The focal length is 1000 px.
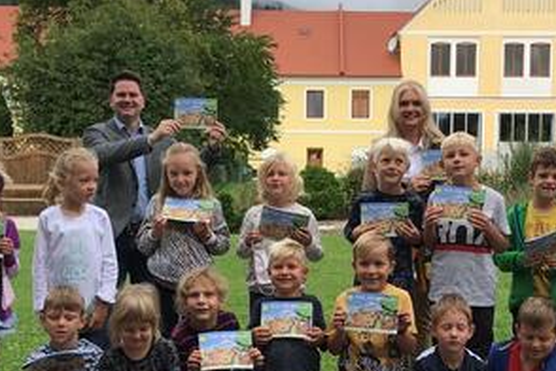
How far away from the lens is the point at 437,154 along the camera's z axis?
6.00 meters

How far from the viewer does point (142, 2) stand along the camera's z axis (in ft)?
120

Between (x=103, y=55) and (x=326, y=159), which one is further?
(x=326, y=159)

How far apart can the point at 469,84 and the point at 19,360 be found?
43.0 metres

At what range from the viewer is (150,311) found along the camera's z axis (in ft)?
16.7

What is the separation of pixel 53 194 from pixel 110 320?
107 cm

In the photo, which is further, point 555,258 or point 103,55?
point 103,55

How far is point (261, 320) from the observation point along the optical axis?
5.63 meters

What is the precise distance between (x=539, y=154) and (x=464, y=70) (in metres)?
44.7

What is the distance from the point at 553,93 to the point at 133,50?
2565 centimetres

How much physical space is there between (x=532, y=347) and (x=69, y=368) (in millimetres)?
2408

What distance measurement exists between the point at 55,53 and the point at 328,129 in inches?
1004

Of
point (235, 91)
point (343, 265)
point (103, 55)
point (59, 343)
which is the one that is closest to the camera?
point (59, 343)

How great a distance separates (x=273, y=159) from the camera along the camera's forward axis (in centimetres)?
607

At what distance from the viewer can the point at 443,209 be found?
222 inches

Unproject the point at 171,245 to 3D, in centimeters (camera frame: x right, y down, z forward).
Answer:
(-65, 36, 612)

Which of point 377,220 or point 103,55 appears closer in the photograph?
point 377,220

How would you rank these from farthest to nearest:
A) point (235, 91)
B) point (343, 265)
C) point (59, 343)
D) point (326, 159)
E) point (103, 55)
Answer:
point (326, 159)
point (235, 91)
point (103, 55)
point (343, 265)
point (59, 343)

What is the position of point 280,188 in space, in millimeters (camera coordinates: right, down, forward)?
(17, 17, 5985)

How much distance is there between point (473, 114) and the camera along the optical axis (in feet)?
163

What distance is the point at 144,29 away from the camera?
3111cm

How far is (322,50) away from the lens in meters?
55.7

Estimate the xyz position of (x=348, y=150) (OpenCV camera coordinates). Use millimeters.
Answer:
(3835, -1891, 54020)
